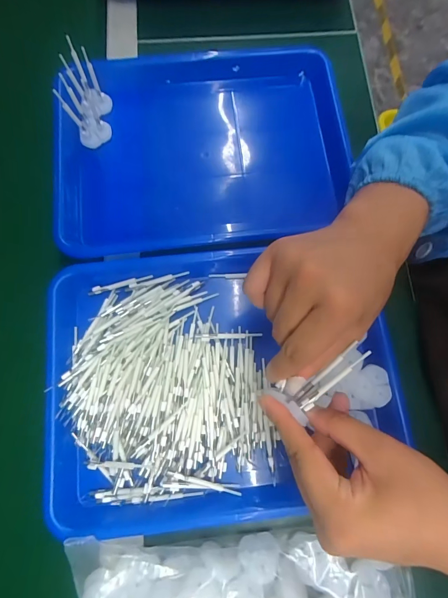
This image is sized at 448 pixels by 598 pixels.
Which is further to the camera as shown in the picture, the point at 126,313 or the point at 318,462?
the point at 126,313

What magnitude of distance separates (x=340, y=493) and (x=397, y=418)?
139mm

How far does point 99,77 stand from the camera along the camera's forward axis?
15.56 inches

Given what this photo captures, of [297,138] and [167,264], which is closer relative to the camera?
[167,264]

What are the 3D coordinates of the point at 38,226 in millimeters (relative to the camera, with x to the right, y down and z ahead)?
(-425, -167, 768)

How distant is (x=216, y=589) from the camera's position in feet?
0.889

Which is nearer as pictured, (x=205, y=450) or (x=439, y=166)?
(x=439, y=166)

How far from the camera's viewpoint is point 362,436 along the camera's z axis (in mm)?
227

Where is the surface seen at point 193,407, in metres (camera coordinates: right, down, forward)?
(-0.029, 0.103, 0.317)

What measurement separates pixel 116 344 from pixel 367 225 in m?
0.243

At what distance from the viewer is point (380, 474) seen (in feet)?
0.683

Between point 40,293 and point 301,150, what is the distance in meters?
0.670

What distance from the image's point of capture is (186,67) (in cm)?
40.9

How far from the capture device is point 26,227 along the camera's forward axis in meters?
0.754

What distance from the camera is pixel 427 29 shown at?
1.386 metres

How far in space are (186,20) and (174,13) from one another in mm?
20

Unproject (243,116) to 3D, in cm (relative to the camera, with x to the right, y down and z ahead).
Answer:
(2.4, -22.9, 42.0)

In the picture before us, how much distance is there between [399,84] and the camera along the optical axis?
1.292 meters

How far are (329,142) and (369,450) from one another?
38.2 cm

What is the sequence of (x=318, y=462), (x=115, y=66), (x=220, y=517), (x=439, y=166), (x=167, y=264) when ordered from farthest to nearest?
1. (x=115, y=66)
2. (x=167, y=264)
3. (x=220, y=517)
4. (x=439, y=166)
5. (x=318, y=462)

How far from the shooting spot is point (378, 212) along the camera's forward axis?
10.22 inches

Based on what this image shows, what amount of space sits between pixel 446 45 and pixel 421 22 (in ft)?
0.457

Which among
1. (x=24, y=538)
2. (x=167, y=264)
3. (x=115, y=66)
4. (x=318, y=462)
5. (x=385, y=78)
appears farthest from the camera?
(x=385, y=78)
